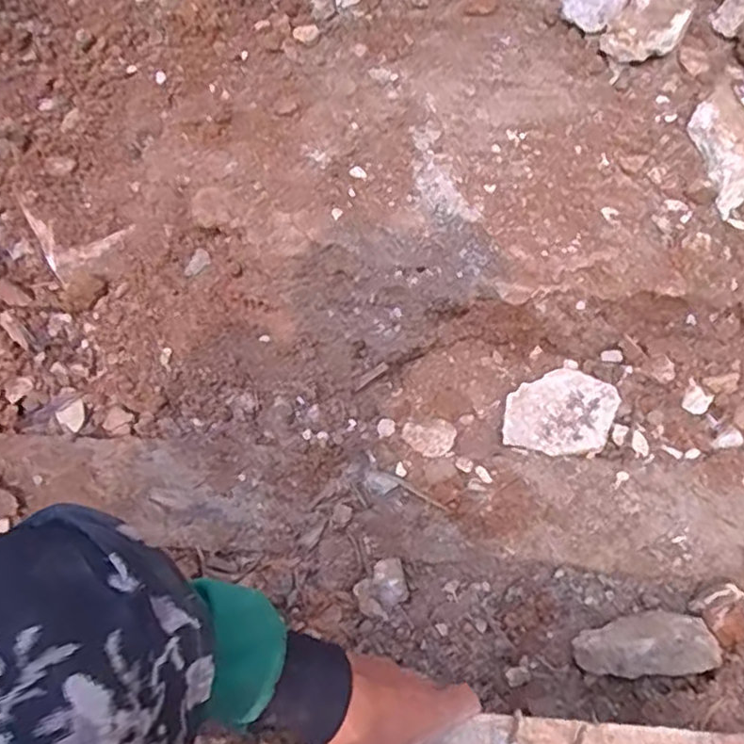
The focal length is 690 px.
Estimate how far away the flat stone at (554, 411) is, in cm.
79.0
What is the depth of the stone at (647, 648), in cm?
64.7
